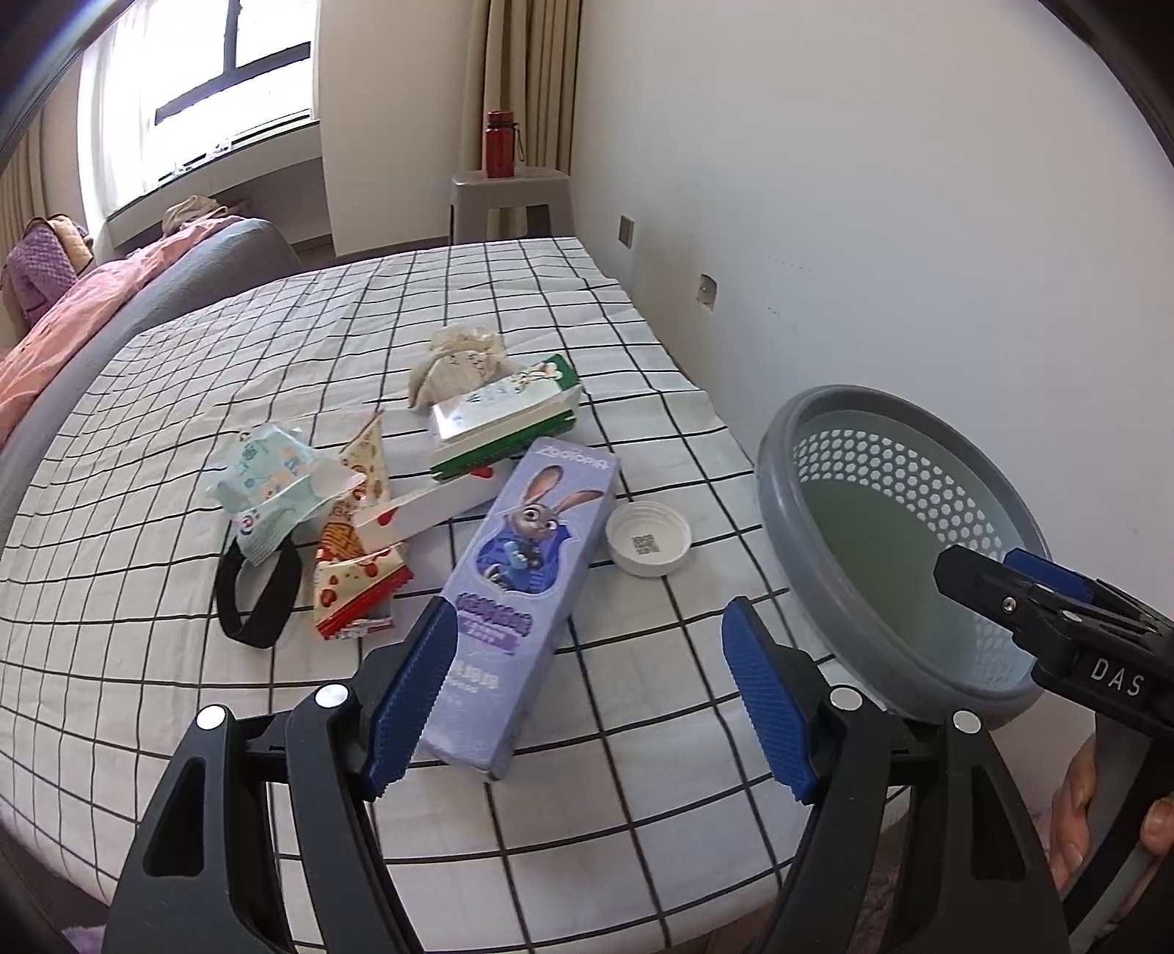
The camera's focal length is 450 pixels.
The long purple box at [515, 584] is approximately 2 inches in width.
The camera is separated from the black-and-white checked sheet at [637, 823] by 5 inches.
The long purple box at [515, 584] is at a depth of 6 inches.
